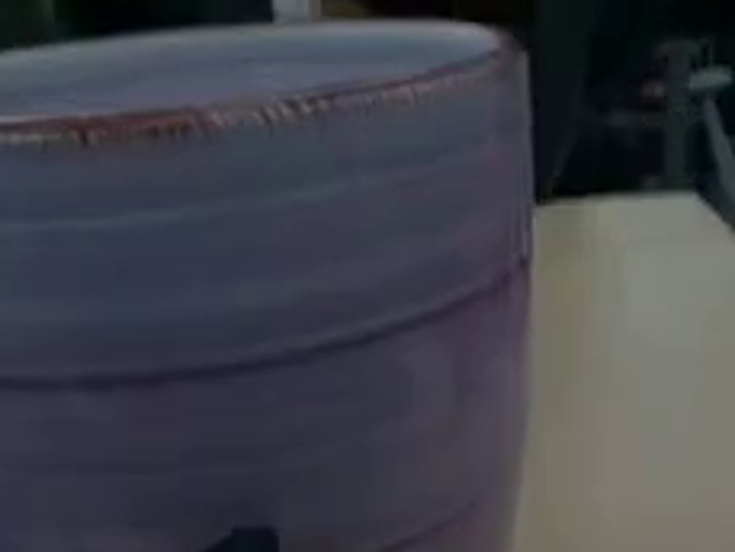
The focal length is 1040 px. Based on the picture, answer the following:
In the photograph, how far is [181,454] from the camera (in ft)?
0.377

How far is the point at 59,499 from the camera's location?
0.387ft

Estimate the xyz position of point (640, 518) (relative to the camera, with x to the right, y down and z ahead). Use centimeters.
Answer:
(5.8, 5.2, 21.4)

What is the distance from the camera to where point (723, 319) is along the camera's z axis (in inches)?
12.42

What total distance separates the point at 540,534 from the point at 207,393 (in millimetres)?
121

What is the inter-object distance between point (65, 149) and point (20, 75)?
0.228 ft

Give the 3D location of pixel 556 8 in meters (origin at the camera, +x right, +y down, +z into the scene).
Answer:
(0.041, -0.057, 0.228)

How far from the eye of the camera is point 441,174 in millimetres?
118

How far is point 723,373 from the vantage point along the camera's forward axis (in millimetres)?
280

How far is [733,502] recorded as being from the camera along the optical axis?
216 millimetres

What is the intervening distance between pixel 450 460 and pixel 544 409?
0.143 m

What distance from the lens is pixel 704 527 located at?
8.15 inches

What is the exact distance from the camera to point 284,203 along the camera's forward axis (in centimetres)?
10.8

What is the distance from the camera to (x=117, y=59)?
0.580ft

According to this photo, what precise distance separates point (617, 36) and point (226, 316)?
0.166m

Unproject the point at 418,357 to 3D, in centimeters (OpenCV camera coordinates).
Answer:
(0.6, 1.0, 12.2)
